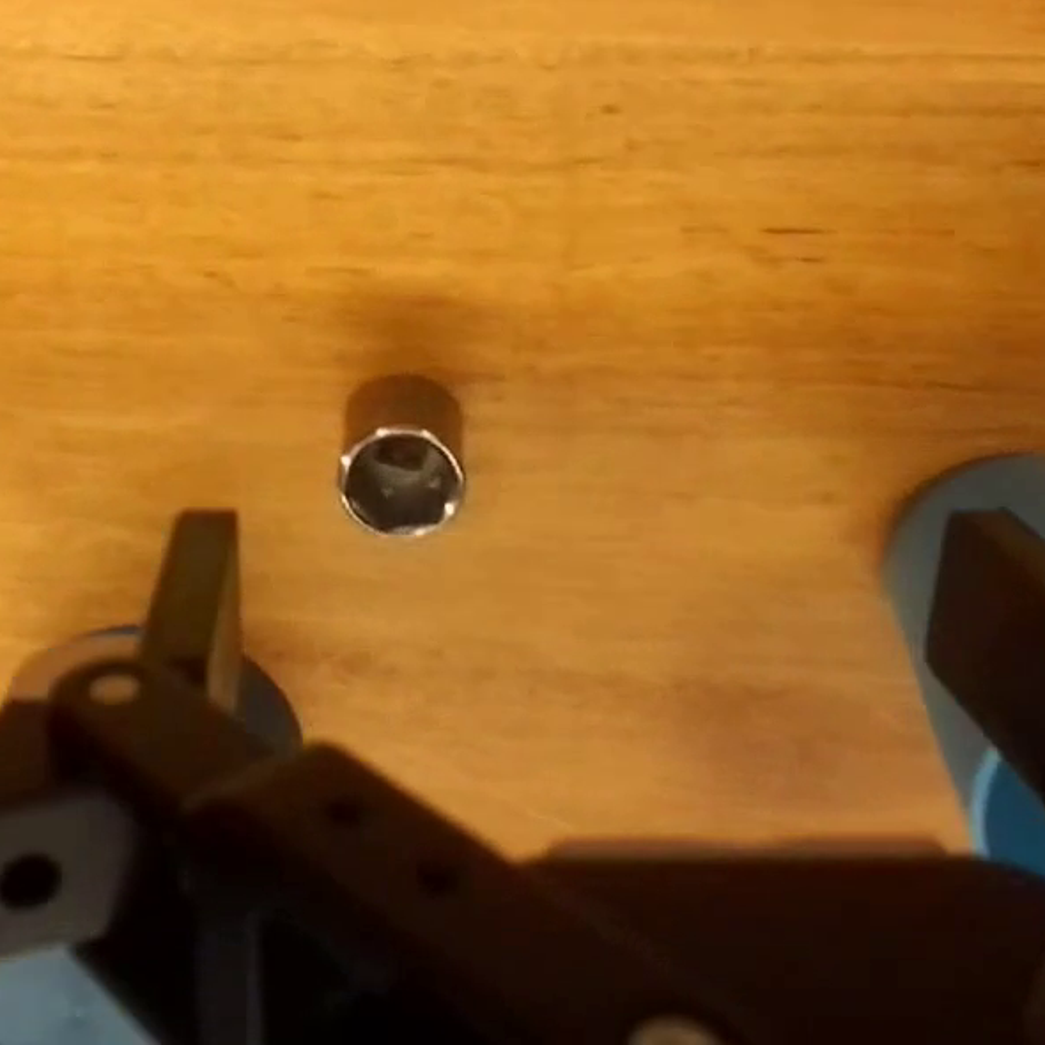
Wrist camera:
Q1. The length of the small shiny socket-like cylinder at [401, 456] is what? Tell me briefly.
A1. 3.6 centimetres or so.

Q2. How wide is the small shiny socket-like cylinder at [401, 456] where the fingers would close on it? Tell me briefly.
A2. About 2.5 centimetres across.

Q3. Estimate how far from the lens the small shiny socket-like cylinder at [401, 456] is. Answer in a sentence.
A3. It's about 27.1 centimetres away.

